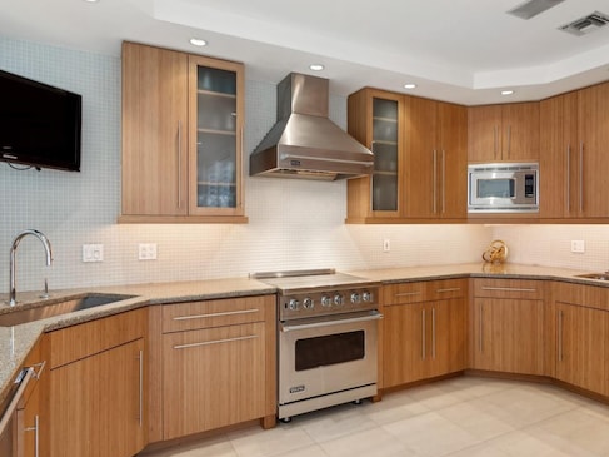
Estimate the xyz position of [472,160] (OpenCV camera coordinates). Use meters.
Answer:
(1.52, -0.61, 3.80)

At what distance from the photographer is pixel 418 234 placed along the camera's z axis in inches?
156

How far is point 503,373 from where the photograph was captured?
3.50 metres

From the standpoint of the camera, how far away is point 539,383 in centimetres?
338

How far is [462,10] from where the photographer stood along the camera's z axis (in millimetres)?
2466

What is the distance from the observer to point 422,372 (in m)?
3.31

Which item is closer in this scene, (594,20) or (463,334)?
(594,20)

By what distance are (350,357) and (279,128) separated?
1.70 meters

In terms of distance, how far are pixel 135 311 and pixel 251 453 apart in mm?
1046

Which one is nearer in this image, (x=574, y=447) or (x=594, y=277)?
(x=574, y=447)

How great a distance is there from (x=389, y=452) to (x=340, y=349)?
2.37 ft

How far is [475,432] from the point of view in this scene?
2.64 meters

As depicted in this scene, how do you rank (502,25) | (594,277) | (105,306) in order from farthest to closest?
(594,277)
(502,25)
(105,306)

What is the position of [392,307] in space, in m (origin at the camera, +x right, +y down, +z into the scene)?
(0.66, 0.59, 3.19)

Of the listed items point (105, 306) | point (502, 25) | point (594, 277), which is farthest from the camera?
point (594, 277)

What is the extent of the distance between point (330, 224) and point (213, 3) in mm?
1843

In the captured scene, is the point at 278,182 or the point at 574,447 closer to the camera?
the point at 574,447

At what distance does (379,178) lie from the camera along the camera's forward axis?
345cm

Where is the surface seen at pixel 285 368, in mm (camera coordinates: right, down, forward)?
(-116, 896, 2772)

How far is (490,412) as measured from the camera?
2.90 metres

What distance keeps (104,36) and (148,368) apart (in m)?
1.93

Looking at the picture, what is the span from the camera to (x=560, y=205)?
3.45m

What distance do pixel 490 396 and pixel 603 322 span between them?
96 centimetres
